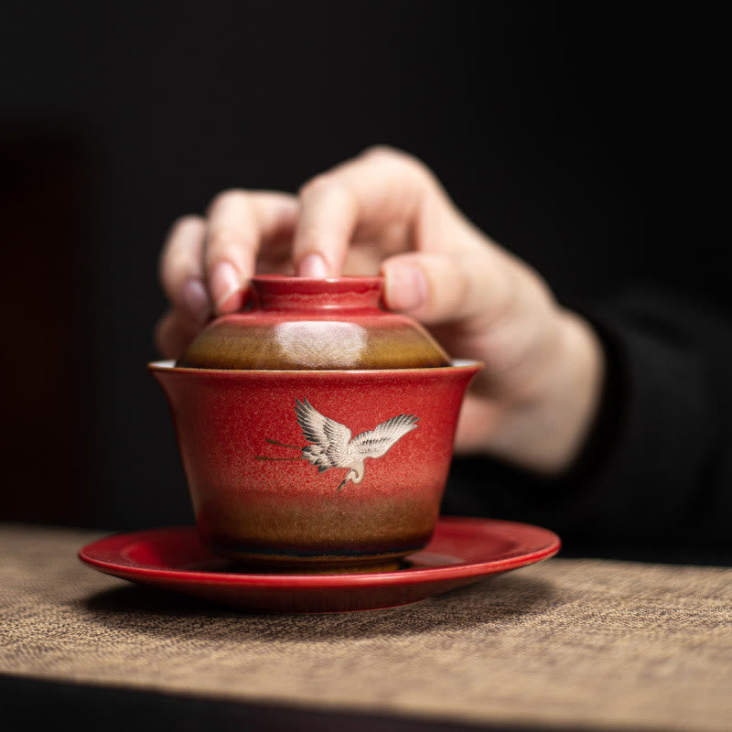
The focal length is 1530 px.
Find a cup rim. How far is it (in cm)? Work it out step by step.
Location: (282, 372)
Edge pixels: (150, 370), (482, 364)
Apparent size = √((482 - 150)² + (370 - 364)²) = 332 px
Real size ≈ 9.4 cm
Depth = focal length · real size / apparent size = 1530 · 9.4 / 332 = 43.3 cm
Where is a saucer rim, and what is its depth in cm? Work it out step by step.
Location: (341, 578)
Edge pixels: (81, 560), (561, 545)
Apparent size = √((561 - 81)² + (560 - 545)²) = 480 px
Real size ≈ 12.5 cm
Depth = focal length · real size / apparent size = 1530 · 12.5 / 480 = 39.8 cm
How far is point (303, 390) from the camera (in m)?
0.406
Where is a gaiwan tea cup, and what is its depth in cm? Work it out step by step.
Location: (316, 427)
Edge pixels: (288, 279), (340, 570)
Apparent size = √((340 - 288)² + (570 - 279)²) = 296 px
Real size ≈ 8.1 cm
Depth = focal length · real size / apparent size = 1530 · 8.1 / 296 = 41.9 cm
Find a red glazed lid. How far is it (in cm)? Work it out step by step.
Location: (314, 330)
Edge pixels: (195, 338), (425, 330)
Apparent size = √((425 - 195)² + (338 - 330)²) = 230 px
Real size ≈ 6.4 cm
Depth = focal length · real size / apparent size = 1530 · 6.4 / 230 = 42.6 cm
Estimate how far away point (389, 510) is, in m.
0.421
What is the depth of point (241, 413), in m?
0.414
